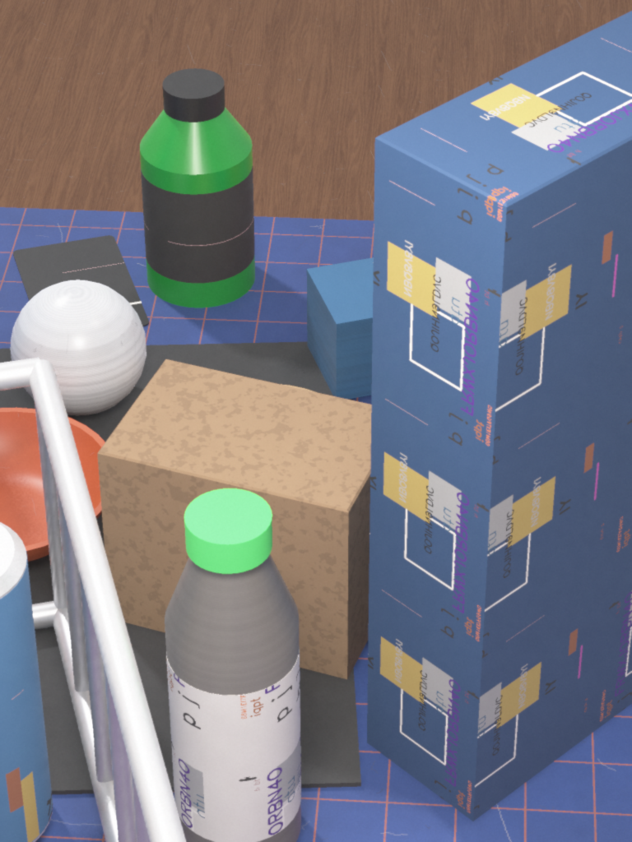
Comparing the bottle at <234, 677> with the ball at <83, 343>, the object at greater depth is the ball.
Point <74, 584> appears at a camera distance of 89.3 cm.
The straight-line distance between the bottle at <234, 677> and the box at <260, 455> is 13.7 cm.
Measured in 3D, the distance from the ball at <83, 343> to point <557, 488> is 30.5 cm.
